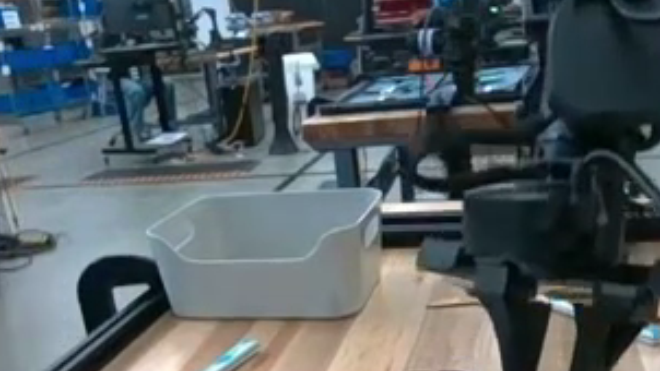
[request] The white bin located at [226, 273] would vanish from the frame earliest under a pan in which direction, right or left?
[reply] Right
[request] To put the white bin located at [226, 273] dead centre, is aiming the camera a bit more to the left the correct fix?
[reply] Yes
